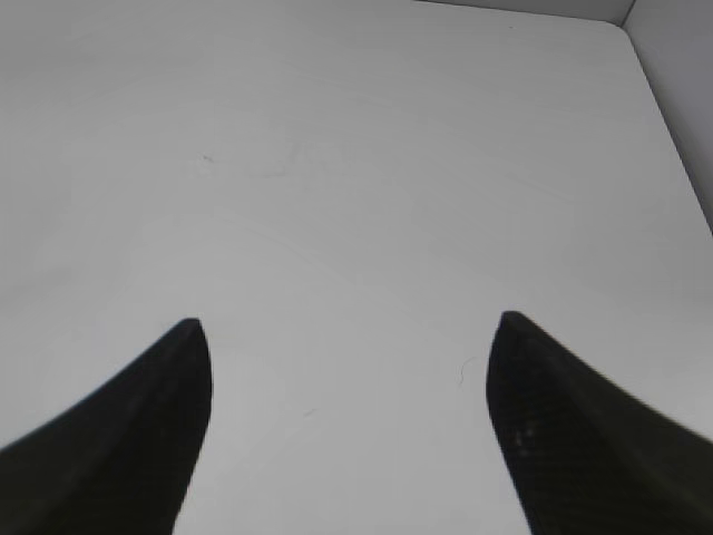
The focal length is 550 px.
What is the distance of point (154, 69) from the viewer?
509 mm

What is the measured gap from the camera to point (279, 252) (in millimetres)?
395

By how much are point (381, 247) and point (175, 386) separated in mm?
311

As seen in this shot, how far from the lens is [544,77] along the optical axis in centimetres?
54.4

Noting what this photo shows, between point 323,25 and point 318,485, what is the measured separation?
17.82 inches

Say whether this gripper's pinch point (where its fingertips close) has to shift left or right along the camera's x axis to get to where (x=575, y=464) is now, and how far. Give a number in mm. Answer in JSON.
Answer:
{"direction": "right", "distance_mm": 34}

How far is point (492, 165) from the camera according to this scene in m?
0.465

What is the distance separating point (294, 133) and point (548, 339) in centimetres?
39.5

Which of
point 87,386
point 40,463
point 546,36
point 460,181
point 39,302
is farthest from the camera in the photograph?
point 546,36

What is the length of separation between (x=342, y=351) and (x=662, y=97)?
0.421m

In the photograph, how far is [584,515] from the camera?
0.263 feet

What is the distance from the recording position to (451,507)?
0.987 ft

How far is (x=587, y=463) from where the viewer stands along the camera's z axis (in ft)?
0.260

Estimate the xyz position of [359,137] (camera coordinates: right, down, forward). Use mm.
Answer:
(0, -95, 474)

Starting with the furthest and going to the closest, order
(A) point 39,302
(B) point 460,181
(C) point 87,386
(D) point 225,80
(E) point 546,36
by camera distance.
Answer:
1. (E) point 546,36
2. (D) point 225,80
3. (B) point 460,181
4. (A) point 39,302
5. (C) point 87,386

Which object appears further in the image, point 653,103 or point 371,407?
point 653,103

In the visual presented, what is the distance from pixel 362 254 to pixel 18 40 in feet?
1.317

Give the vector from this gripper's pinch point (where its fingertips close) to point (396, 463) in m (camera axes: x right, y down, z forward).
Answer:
(0.022, 0.097, 0.192)

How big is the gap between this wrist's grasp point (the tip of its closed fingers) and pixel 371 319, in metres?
0.248

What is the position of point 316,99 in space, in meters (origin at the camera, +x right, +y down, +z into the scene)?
(-0.038, -0.135, 0.500)

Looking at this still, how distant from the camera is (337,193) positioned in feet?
1.423

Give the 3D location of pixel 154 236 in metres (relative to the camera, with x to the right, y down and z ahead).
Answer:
(-0.148, -0.007, 0.396)

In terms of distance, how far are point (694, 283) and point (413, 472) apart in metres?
0.255

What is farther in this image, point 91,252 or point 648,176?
point 648,176

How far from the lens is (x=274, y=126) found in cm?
47.5

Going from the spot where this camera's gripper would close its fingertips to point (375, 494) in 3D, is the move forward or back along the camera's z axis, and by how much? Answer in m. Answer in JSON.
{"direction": "forward", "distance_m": 0.181}

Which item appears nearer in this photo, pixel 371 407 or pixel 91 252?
pixel 371 407
